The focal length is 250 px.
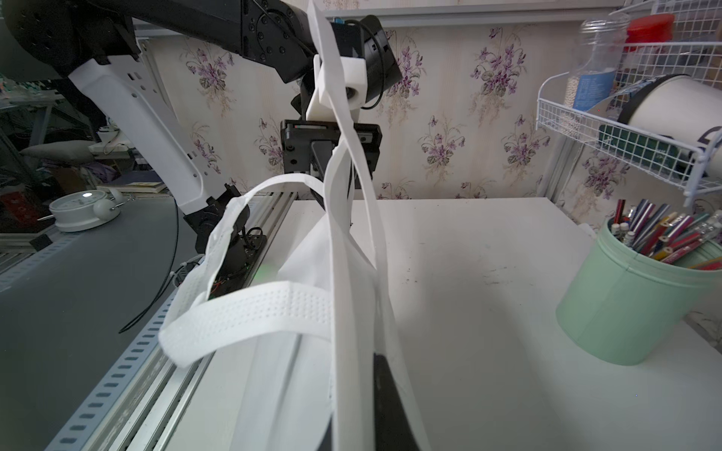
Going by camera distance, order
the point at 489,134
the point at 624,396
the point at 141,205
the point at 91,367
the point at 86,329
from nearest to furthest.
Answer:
1. the point at 624,396
2. the point at 91,367
3. the point at 86,329
4. the point at 489,134
5. the point at 141,205

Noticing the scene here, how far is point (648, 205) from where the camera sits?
32.2 cm

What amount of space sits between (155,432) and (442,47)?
0.78m

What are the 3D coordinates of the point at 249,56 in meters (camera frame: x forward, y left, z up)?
(0.275, 0.124, 0.171)

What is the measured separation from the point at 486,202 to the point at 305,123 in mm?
582

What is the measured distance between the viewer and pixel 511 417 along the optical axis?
11.51 inches

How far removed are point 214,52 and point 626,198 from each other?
95.0 cm

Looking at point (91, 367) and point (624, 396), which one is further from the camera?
point (91, 367)

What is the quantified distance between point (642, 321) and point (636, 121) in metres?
0.23

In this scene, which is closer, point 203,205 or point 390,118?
point 203,205

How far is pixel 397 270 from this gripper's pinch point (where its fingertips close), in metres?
0.40

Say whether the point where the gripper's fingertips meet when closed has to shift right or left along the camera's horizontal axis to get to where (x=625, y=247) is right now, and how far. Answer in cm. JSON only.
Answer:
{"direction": "right", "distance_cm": 29.4}

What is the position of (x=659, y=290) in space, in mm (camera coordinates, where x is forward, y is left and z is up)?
(273, -320, -67)

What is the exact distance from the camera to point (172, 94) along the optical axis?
639 millimetres

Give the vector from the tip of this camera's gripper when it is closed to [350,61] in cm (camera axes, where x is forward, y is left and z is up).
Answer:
(8.0, 1.0, 15.6)

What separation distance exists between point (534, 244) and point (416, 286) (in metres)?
0.29

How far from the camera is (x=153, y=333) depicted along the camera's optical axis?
39.3 cm

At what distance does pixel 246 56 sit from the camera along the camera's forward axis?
27.6 centimetres

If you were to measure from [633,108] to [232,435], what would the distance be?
61.5cm

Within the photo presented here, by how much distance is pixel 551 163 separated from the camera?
0.68 metres

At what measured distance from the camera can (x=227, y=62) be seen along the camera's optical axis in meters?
0.60

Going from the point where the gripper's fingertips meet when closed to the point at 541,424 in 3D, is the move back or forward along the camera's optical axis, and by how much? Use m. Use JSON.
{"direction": "forward", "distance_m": 0.191}

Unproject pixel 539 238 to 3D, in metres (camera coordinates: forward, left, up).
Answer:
(0.553, -0.385, -0.030)

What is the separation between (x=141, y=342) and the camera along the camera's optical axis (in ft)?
1.25

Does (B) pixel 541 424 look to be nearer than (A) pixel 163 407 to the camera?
Yes

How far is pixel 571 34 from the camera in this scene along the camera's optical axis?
21.42 inches

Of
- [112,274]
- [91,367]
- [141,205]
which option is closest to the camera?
[91,367]
